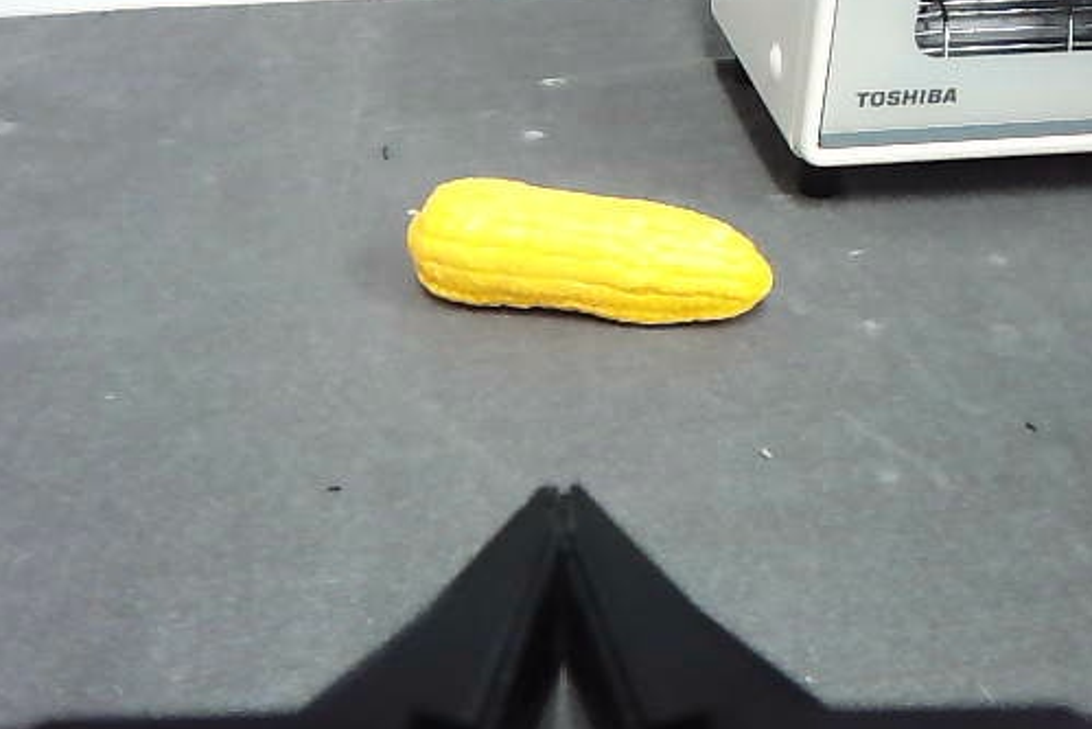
The maximum extent of the yellow corn cob is roughly 134 millimeters.
From the image, the width of the yellow corn cob is estimated at 44 millimeters.
By my estimate, the yellow corn cob is 355 millimeters from the camera.
